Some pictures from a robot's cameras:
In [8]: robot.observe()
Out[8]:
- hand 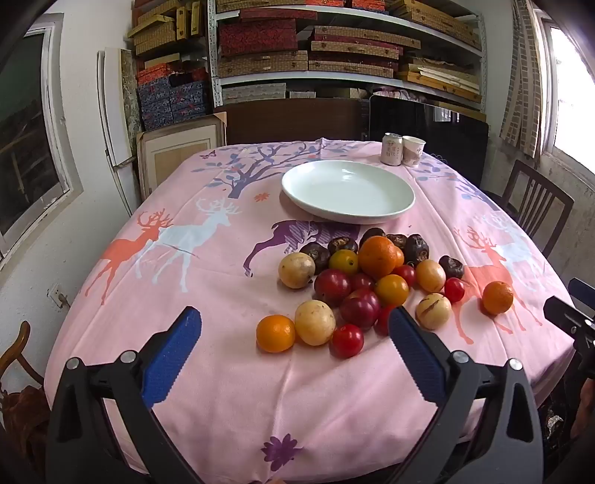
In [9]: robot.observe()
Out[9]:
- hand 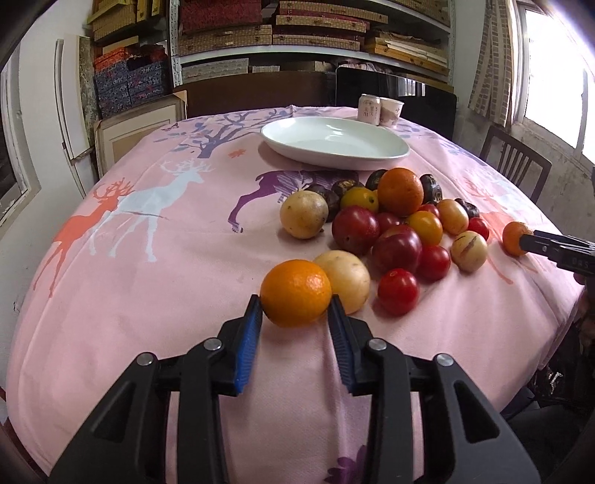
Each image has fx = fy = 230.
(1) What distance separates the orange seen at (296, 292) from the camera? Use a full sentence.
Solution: The orange seen at (296, 292) is at a depth of 9.9 cm.
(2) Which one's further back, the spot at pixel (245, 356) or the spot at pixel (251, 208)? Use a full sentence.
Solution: Of the pair the spot at pixel (245, 356) and the spot at pixel (251, 208), the one farther out is the spot at pixel (251, 208).
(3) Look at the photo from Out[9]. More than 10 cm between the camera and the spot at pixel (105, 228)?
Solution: Yes
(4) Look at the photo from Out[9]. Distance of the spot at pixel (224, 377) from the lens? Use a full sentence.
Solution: The spot at pixel (224, 377) appears at a camera distance of 6.1 cm.
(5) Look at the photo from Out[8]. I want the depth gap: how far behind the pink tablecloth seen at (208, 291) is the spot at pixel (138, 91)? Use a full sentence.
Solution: The camera's distance to the spot at pixel (138, 91) is greater than its distance to the pink tablecloth seen at (208, 291) by 79.0 cm.
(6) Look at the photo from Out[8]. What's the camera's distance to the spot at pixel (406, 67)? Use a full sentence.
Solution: From where the picture was taken, the spot at pixel (406, 67) is about 100.8 cm away.
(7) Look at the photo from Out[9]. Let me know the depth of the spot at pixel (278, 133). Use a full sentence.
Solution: The distance from the camera to the spot at pixel (278, 133) is 38.4 cm.
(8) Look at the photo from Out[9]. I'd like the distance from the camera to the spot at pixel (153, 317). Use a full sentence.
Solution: The spot at pixel (153, 317) is at a depth of 13.2 cm.
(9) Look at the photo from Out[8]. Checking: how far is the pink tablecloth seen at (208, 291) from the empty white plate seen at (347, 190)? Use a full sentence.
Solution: Measured point to point, the pink tablecloth seen at (208, 291) and the empty white plate seen at (347, 190) are 33.3 cm apart.
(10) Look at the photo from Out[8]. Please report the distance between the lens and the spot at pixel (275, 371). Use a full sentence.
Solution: The camera is separated from the spot at pixel (275, 371) by 18.2 cm.
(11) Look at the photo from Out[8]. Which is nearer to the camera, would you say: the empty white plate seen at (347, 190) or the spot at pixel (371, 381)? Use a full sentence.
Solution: The nearer to the camera, of the empty white plate seen at (347, 190) and the spot at pixel (371, 381), is the spot at pixel (371, 381).
